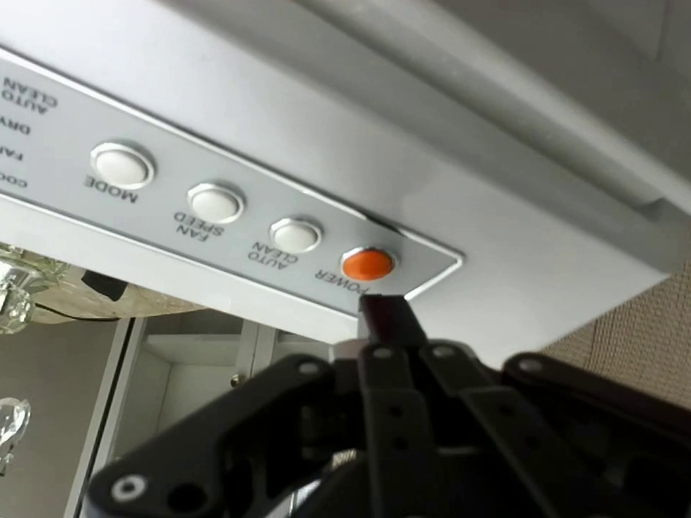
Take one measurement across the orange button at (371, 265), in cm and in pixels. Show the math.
Physical size ≈ 1.6 cm
Edges: (341, 265), (393, 265)
Size in the image = 393 - 341 = 52 px
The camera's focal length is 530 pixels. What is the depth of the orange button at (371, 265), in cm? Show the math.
Distance = focal length * physical size / size in the image = 530 * 1.6 / 52 = 16.3 cm
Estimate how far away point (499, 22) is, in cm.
12.8
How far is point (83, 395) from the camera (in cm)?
160.3
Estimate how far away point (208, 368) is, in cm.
182.7
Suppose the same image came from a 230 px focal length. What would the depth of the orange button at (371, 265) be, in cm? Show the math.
Distance = focal length * physical size / size in the image = 230 * 1.6 / 52 = 7.1 cm
